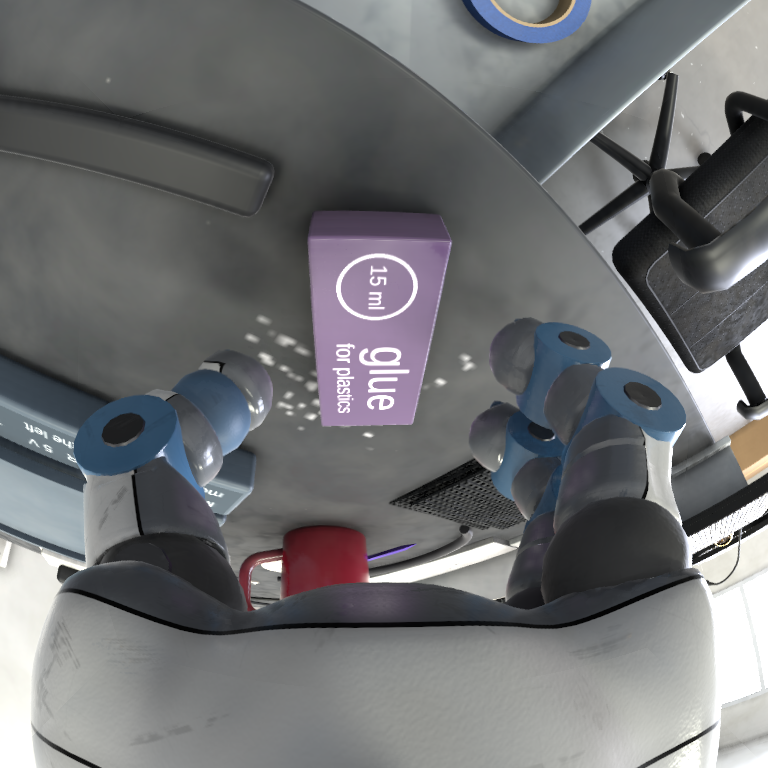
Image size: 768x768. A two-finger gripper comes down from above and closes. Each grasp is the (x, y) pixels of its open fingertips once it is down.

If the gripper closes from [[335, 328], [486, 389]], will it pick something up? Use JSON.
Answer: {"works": false, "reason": "finger_hits_object"}

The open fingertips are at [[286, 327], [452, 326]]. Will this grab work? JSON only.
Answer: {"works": true}

